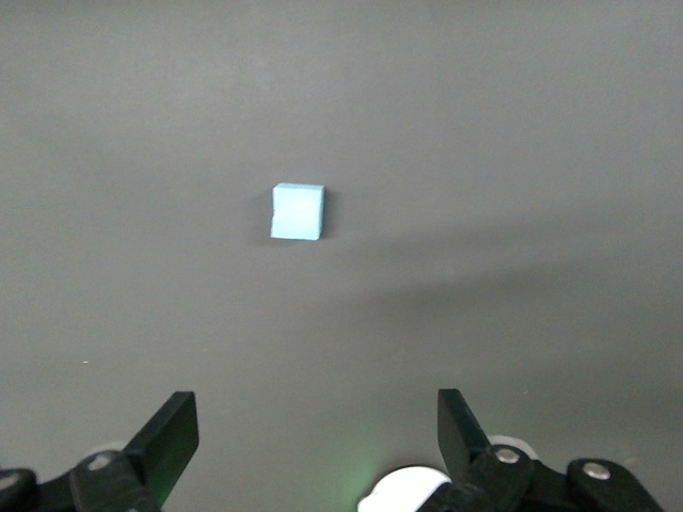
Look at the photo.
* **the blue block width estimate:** 2.5 inches
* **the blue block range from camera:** 20.2 inches
